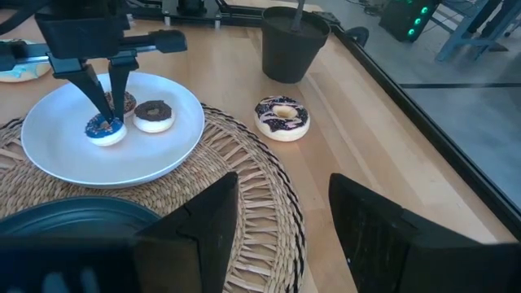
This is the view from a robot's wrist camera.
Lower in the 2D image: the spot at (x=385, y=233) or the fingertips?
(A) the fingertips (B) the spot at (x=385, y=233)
B

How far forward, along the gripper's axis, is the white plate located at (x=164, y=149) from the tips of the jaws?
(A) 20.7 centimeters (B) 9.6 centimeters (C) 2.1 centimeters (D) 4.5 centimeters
A

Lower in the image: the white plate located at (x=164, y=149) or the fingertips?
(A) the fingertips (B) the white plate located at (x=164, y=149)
A

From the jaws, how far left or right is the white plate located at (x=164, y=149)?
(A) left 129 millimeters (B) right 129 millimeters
A

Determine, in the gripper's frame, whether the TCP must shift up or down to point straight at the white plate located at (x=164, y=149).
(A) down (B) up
A

